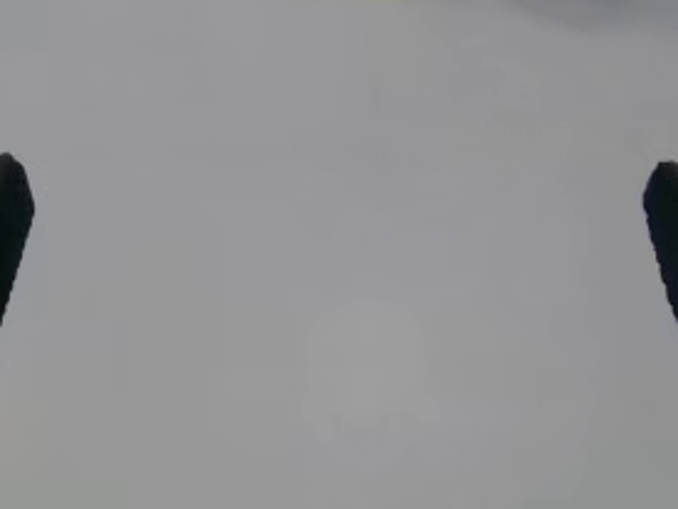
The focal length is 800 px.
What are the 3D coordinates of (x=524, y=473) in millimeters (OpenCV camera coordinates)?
(58, 68, 258)

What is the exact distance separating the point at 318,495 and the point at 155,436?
0.177 ft

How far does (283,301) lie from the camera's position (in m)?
0.297

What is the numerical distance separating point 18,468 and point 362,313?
0.423 feet

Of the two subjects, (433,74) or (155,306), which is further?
(433,74)

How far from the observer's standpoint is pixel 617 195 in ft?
1.191

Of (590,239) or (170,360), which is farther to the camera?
(590,239)

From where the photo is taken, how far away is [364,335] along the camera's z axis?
29.0 centimetres

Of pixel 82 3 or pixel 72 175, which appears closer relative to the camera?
pixel 72 175

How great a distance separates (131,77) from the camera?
1.272 ft

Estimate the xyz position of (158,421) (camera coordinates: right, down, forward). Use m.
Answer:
(-0.058, 0.053, 0.255)

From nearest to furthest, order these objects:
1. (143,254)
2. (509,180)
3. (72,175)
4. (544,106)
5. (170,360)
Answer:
1. (170,360)
2. (143,254)
3. (72,175)
4. (509,180)
5. (544,106)

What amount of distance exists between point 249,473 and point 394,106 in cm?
21.0

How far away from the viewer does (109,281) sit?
0.963 ft

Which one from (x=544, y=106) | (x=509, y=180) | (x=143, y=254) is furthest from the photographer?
(x=544, y=106)

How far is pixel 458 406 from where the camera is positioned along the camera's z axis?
273 millimetres

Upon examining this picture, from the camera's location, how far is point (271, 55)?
1.363ft

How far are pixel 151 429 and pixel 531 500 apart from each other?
0.394ft

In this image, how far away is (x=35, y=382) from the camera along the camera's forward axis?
25.8 centimetres

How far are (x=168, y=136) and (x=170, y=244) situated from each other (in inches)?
2.77

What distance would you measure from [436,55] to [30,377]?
274mm

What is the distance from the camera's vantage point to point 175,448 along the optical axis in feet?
0.814

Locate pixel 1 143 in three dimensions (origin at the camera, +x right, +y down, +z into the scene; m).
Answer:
(-0.150, -0.049, 0.341)
